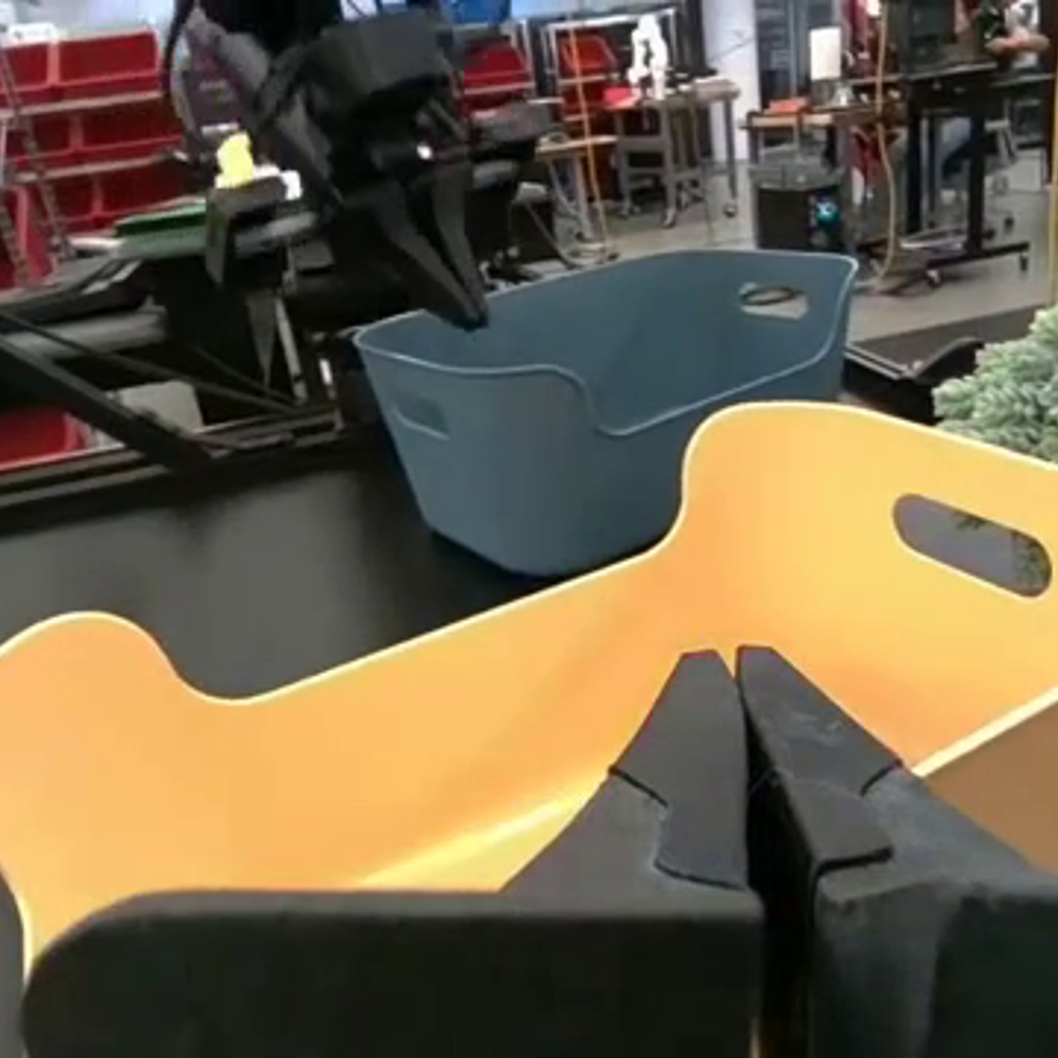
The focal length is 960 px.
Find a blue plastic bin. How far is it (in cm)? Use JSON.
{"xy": [551, 407], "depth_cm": 44.3}
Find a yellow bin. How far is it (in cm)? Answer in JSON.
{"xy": [119, 783], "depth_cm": 25.0}
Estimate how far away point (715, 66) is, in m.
4.80
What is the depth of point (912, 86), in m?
4.19
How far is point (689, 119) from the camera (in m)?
4.89
